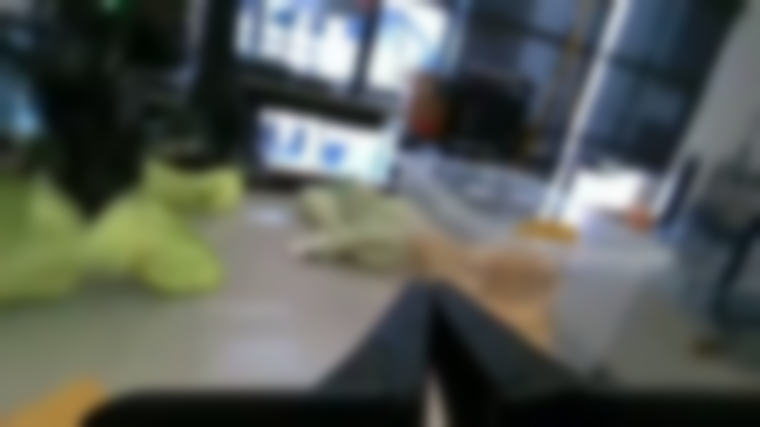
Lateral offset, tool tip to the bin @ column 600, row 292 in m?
right by 0.168 metres
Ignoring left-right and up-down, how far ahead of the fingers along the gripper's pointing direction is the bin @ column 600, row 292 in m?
0.236 metres
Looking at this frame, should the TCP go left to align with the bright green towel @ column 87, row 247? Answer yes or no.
yes
